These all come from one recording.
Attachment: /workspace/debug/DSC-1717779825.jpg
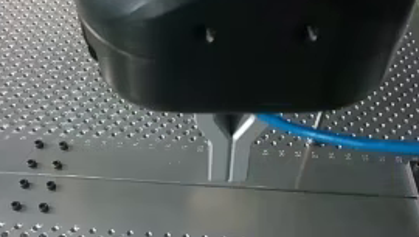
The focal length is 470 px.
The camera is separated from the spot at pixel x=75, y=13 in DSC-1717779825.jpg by 30.1 inches.
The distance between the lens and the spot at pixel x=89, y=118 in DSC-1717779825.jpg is 23.8 inches.
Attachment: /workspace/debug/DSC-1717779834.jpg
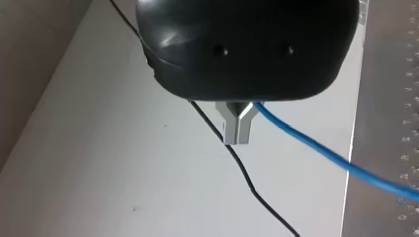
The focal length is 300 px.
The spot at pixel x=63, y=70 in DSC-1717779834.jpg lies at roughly 43.9 inches from the camera.
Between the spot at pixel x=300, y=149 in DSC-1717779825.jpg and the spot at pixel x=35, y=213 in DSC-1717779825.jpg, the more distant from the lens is the spot at pixel x=300, y=149 in DSC-1717779825.jpg.
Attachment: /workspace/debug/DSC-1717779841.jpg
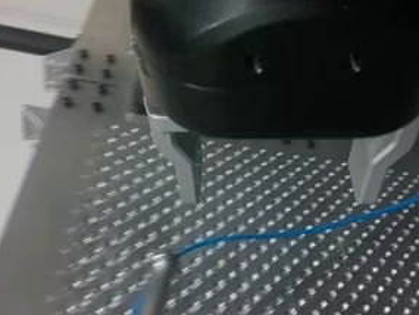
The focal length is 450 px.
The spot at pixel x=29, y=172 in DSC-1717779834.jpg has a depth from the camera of 36.1 inches.
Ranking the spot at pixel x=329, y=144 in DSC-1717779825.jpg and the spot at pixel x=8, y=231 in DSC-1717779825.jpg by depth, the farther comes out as the spot at pixel x=329, y=144 in DSC-1717779825.jpg.
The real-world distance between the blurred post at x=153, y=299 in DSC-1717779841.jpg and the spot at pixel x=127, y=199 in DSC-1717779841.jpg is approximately 8.4 inches.
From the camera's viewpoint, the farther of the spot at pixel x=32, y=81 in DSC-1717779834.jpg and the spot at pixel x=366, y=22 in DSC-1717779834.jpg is the spot at pixel x=32, y=81 in DSC-1717779834.jpg.
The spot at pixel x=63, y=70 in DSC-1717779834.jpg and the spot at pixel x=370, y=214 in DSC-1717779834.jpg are 44.2 inches apart.
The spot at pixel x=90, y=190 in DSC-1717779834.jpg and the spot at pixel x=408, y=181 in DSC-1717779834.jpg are 27.5 inches apart.
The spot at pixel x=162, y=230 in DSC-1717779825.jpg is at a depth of 19.5 inches.
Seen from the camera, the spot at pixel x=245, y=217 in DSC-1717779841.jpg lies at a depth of 16.6 inches.
